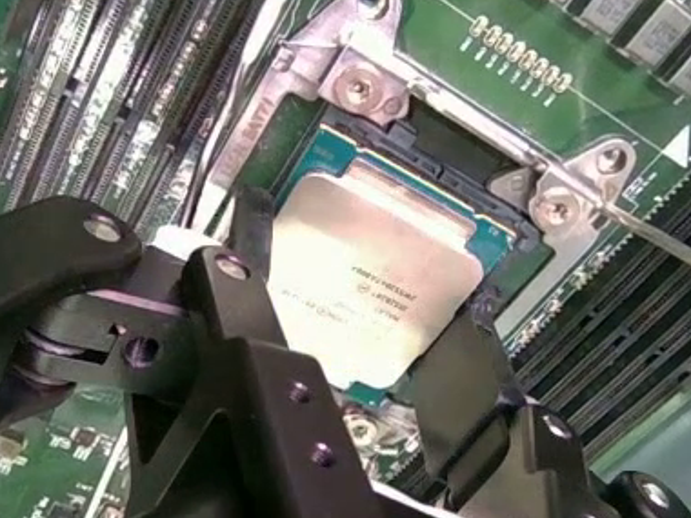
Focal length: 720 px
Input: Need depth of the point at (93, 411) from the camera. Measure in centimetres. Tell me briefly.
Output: It's roughly 17.6 cm from the lens.
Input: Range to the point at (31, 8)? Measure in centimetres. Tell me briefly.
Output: The depth is 11.8 cm.
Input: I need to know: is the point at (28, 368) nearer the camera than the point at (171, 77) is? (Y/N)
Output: Y
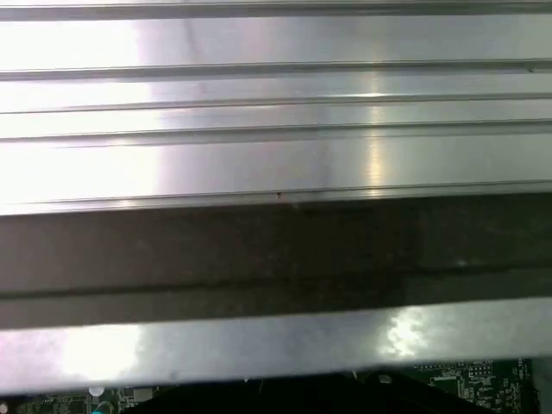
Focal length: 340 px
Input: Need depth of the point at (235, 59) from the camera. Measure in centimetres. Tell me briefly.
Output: It's roughly 21.0 cm from the lens.
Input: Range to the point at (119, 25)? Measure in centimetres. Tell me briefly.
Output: The depth is 20.5 cm.
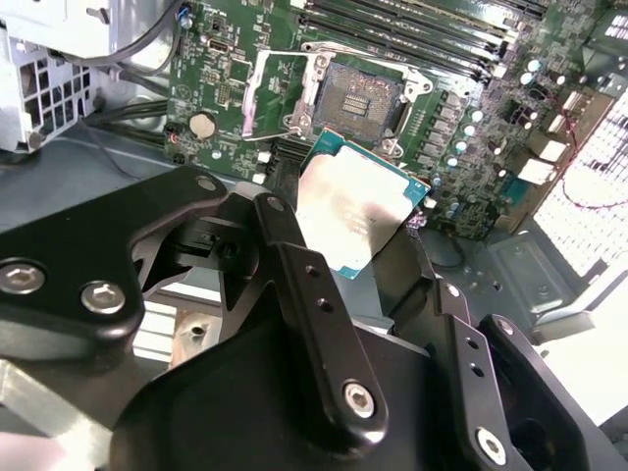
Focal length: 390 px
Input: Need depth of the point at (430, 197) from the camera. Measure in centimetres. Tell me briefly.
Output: It's roughly 33.4 cm from the lens.
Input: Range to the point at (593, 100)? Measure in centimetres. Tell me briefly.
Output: The depth is 27.8 cm.
